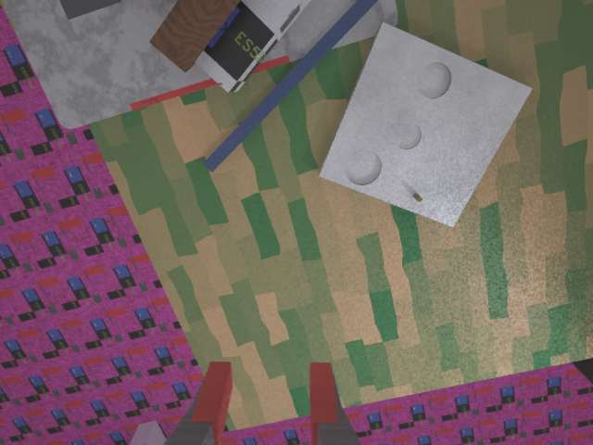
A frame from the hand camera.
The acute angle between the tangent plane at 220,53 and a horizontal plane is 0°.
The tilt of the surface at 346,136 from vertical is 90°.
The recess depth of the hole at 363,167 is 0.5 cm.
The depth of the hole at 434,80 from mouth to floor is 0.6 cm.
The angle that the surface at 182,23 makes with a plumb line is 79°.
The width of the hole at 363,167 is 3.7 cm.
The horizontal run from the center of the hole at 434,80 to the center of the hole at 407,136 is 5.4 cm.
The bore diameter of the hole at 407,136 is 2.6 cm.
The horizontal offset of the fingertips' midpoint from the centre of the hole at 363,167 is 8.3 cm.
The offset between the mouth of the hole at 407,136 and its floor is 0.3 cm.
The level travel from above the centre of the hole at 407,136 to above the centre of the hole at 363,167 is 5.2 cm.
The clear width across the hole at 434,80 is 3.2 cm.
